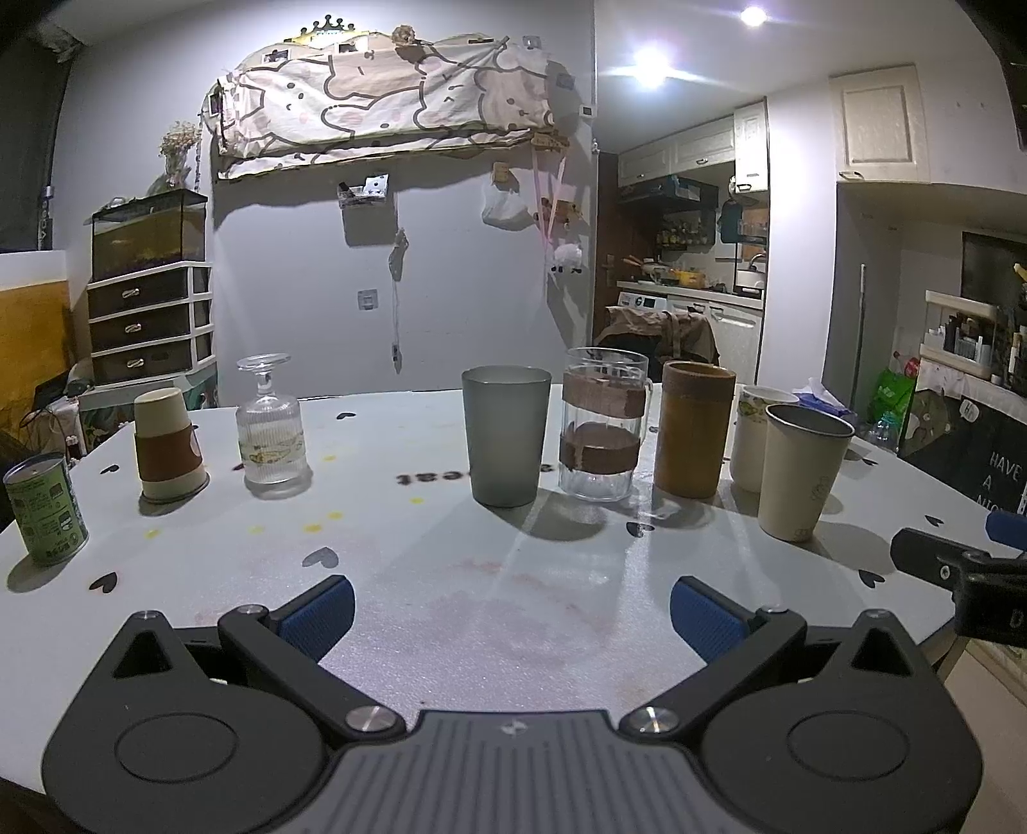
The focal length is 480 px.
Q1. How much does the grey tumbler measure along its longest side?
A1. 4.9 inches

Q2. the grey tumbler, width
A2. 2.5 inches

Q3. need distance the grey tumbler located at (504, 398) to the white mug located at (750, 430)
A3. 9.6 inches

